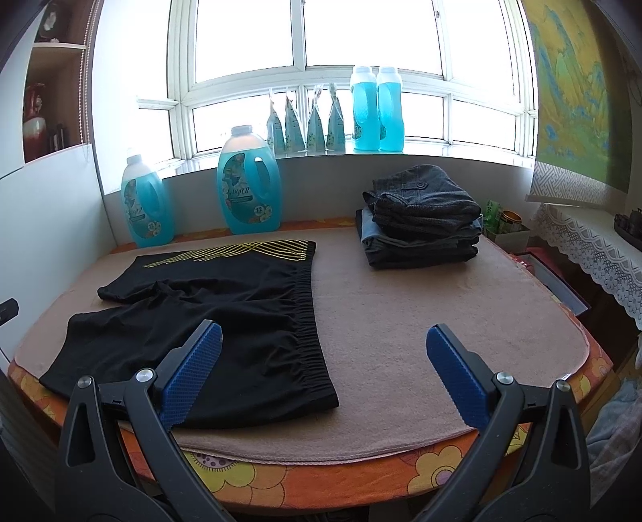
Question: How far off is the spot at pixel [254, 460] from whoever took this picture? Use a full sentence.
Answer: From the lens, the spot at pixel [254, 460] is about 16.3 cm away.

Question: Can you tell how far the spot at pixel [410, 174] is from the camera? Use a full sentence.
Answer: The distance between the lens and the spot at pixel [410, 174] is 57.5 cm.

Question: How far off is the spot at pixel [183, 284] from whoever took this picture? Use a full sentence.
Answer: From the lens, the spot at pixel [183, 284] is about 39.3 cm away.

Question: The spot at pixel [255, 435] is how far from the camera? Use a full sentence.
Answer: The range from the camera to the spot at pixel [255, 435] is 18.7 cm.

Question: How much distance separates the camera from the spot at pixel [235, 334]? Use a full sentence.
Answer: The distance between the lens and the spot at pixel [235, 334] is 29.9 cm.

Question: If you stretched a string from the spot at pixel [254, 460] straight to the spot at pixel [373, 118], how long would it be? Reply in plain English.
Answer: Straight-line distance, the spot at pixel [254, 460] to the spot at pixel [373, 118]: 80.3 cm.

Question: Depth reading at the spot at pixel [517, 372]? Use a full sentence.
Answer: The distance from the camera to the spot at pixel [517, 372] comes out to 21.2 cm.

